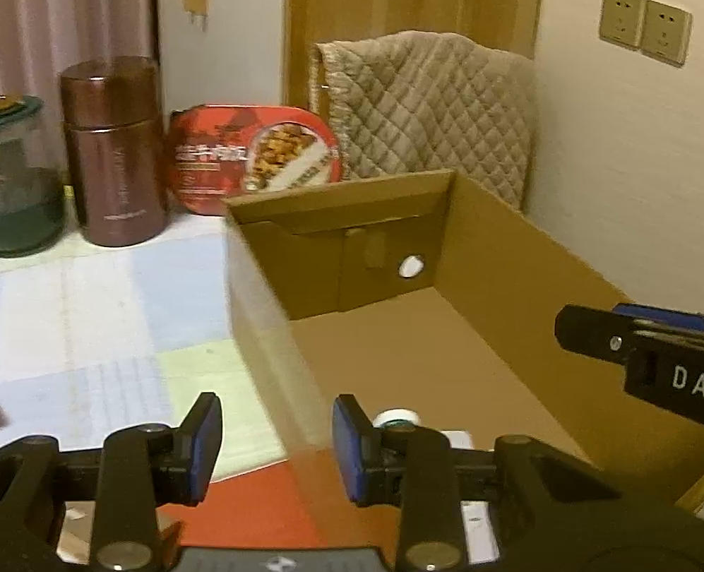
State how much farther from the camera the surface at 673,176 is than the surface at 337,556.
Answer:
66.5 centimetres
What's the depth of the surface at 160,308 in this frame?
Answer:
46.9 centimetres
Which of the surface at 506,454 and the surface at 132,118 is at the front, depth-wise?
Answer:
the surface at 506,454
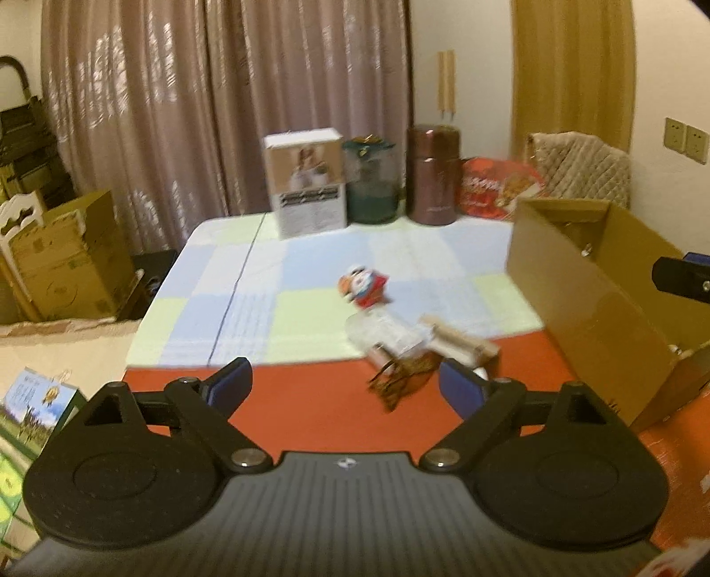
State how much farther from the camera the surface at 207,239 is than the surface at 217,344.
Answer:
24.8 centimetres
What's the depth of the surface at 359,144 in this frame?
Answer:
59.4 centimetres
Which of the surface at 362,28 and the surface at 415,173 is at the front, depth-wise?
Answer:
the surface at 415,173
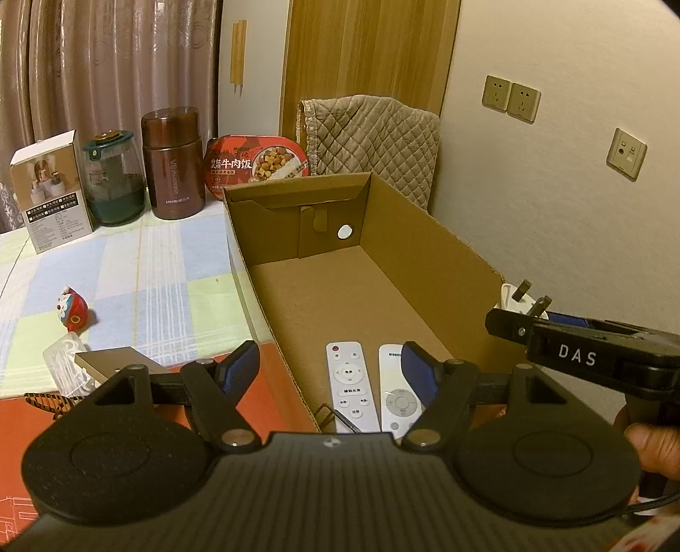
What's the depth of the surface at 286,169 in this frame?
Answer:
57.8 centimetres
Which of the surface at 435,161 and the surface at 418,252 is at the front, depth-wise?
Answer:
the surface at 418,252
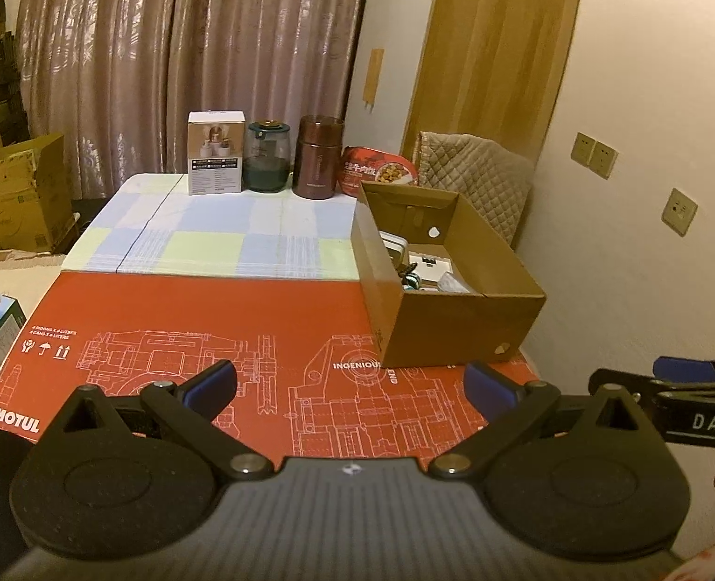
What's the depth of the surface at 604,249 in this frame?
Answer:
81.1 centimetres
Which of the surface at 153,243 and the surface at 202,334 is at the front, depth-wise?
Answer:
the surface at 202,334
